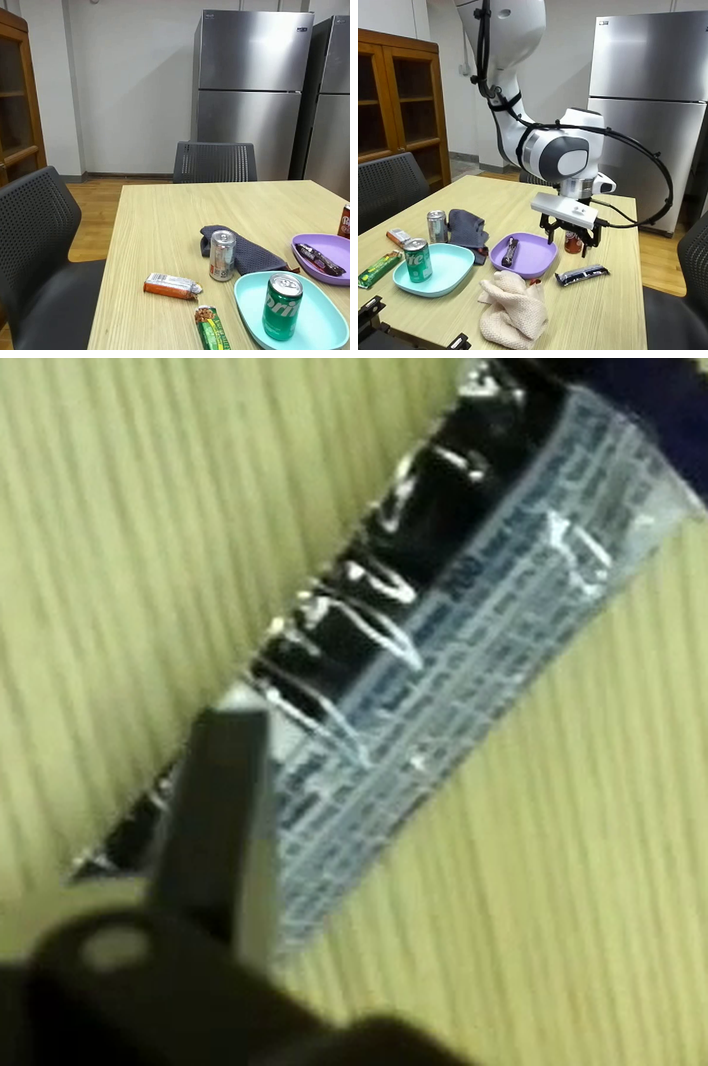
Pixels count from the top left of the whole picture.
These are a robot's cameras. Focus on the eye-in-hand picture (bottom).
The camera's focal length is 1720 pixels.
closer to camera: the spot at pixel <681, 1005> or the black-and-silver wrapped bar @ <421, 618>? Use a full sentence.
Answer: Between the spot at pixel <681, 1005> and the black-and-silver wrapped bar @ <421, 618>, the one closer to the camera is the black-and-silver wrapped bar @ <421, 618>.
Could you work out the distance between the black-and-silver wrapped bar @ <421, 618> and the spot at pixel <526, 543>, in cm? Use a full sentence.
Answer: The segment joining the black-and-silver wrapped bar @ <421, 618> and the spot at pixel <526, 543> has a length of 1.8 centimetres.
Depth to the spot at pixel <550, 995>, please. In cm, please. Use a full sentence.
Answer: The spot at pixel <550, 995> is at a depth of 30.0 centimetres.
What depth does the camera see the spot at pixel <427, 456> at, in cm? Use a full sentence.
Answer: Along the camera's viewing axis, the spot at pixel <427, 456> is 23.9 centimetres out.
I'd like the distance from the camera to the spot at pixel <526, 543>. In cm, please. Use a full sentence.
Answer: Along the camera's viewing axis, the spot at pixel <526, 543> is 24.0 centimetres out.
